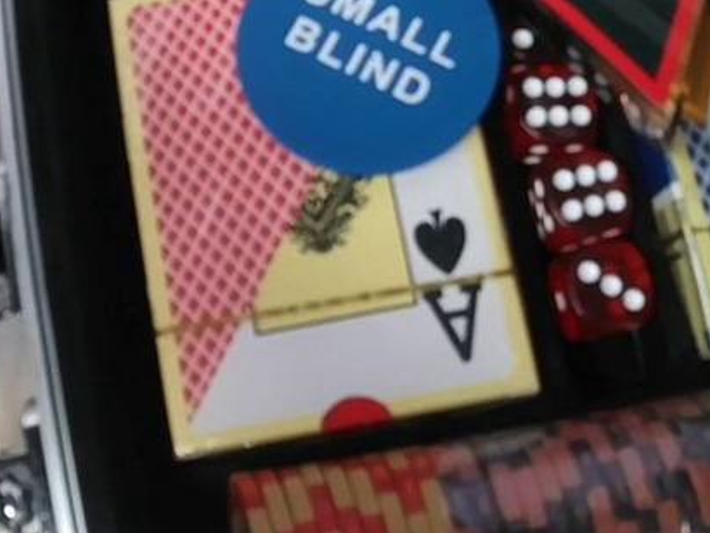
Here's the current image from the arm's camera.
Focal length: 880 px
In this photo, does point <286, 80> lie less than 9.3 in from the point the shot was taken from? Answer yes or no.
yes
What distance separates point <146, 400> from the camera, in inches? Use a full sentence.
Looking through the camera, point <146, 400> is about 6.0 in away.
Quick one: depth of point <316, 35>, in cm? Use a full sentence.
The distance from the camera to point <316, 35> is 16.0 cm.
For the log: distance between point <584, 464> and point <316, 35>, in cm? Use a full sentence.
Point <584, 464> and point <316, 35> sit about 8.8 cm from each other.
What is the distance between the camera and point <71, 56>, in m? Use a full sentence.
Point <71, 56> has a depth from the camera of 0.162 m.
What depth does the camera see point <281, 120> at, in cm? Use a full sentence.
Relative to the camera, point <281, 120> sits at a depth of 15.7 cm.
